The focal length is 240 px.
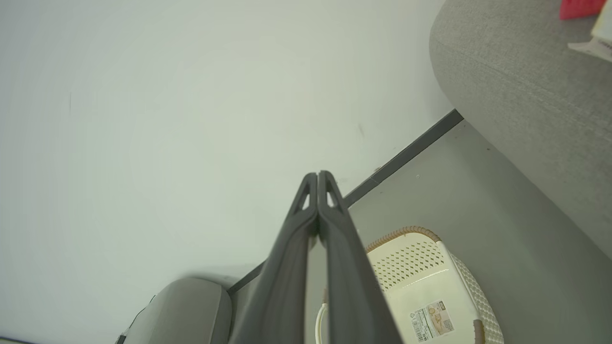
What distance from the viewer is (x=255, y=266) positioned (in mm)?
745

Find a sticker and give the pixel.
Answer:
[432,319]
